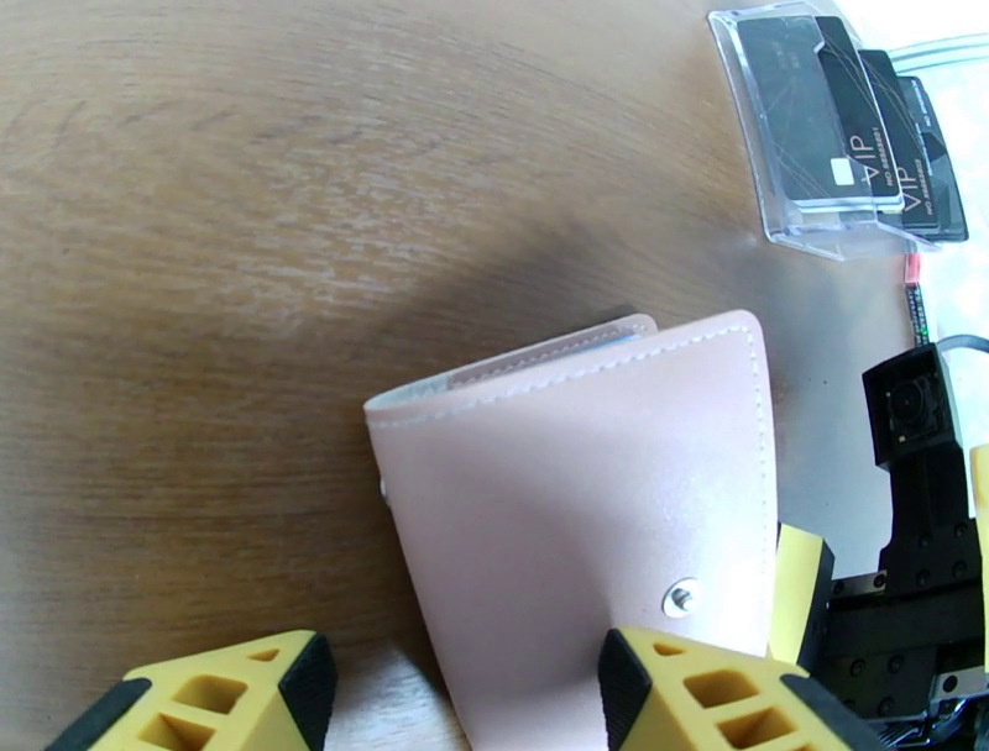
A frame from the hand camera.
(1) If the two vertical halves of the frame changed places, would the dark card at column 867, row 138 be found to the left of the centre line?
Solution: yes
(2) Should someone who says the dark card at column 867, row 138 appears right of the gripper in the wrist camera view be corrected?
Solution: no
